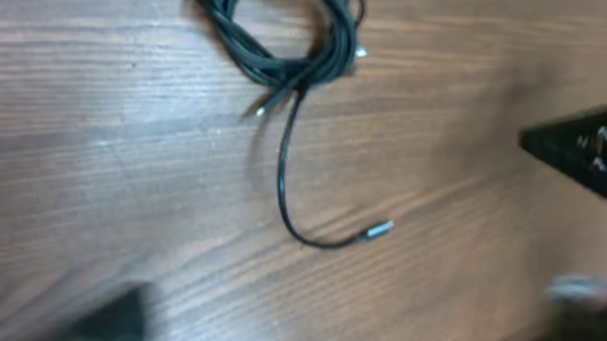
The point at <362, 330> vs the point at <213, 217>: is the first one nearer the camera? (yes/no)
No.
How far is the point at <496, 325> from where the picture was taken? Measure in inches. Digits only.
19.7
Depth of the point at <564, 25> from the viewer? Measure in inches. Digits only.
20.1
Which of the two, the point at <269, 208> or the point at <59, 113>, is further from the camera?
point at <269, 208>
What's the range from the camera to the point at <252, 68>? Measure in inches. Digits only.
14.2
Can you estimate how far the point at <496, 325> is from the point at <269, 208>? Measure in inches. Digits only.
11.7
